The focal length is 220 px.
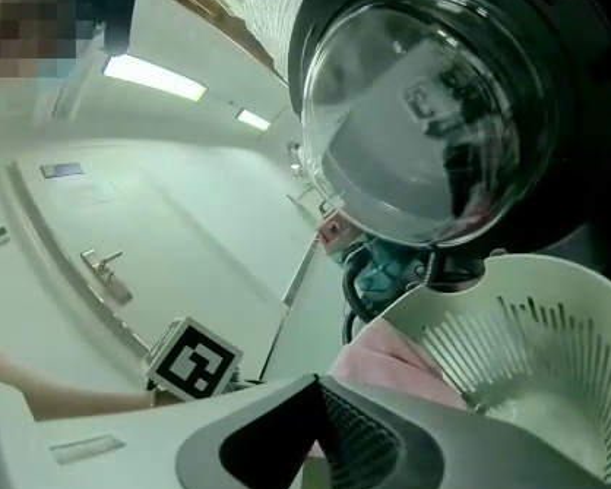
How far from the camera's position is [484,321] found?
241 mm

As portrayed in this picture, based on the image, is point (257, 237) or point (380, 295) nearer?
point (380, 295)

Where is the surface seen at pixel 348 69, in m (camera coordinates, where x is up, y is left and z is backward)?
(0.187, -0.042, -0.203)

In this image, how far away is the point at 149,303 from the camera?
1.011 meters

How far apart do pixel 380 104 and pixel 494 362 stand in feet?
1.305

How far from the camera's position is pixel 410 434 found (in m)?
0.048

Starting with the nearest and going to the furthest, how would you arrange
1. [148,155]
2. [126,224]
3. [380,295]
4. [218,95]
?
[380,295]
[126,224]
[148,155]
[218,95]

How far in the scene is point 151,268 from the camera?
1.151 m

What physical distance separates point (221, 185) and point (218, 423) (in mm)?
2562

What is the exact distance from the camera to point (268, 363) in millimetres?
1237

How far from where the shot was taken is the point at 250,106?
137.70 inches

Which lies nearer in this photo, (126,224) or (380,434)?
(380,434)

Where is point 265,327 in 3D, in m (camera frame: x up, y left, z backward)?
(-0.582, 0.293, -1.486)

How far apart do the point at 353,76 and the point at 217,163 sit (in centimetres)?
278.1

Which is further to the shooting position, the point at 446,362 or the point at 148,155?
the point at 148,155

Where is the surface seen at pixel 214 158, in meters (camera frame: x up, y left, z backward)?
(1.085, 1.148, -2.643)

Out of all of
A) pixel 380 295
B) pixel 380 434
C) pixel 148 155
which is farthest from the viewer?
pixel 148 155

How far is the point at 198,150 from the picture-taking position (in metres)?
2.480

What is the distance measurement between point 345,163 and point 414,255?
546 millimetres

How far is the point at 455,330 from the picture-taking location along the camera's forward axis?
0.271 meters

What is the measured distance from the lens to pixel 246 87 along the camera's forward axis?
2983 mm

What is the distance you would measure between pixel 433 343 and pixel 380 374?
0.346 feet

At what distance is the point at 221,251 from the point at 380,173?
1.614 metres
